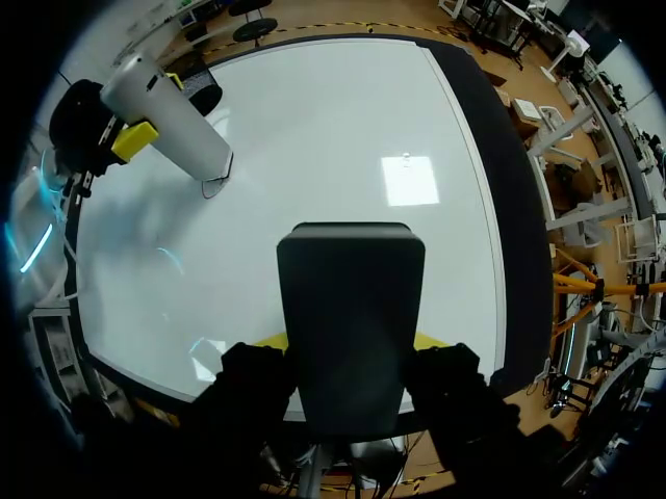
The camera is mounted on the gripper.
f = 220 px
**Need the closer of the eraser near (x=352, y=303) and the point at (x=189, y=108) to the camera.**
The eraser near (x=352, y=303).

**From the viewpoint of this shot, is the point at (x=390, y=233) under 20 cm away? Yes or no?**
Yes.

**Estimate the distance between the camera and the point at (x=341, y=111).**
24.0 cm.

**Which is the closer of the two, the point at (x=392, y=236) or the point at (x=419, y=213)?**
The point at (x=392, y=236).

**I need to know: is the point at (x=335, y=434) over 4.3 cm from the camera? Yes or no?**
Yes.

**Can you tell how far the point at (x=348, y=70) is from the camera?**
25.0 cm.

